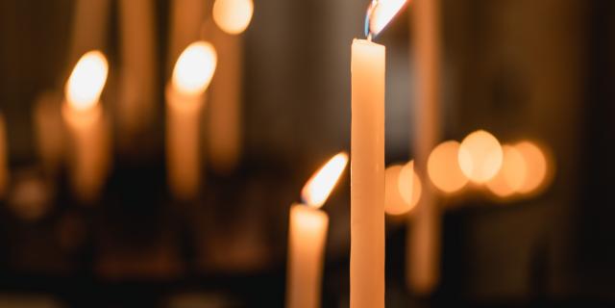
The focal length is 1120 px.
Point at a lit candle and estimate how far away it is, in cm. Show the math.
Position in the image: (187, 116)
Endpoints: (178, 197), (197, 41)
Apparent span = √((197 − 178)² + (197 − 41)²) = 157 px
Actual span ≈ 6.9 cm
Distance = focal length × actual span ÷ apparent span = 1120 × 6.9 ÷ 157 = 49.2 cm
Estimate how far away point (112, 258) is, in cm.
43.1
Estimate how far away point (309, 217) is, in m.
0.298
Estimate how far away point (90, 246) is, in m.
0.438
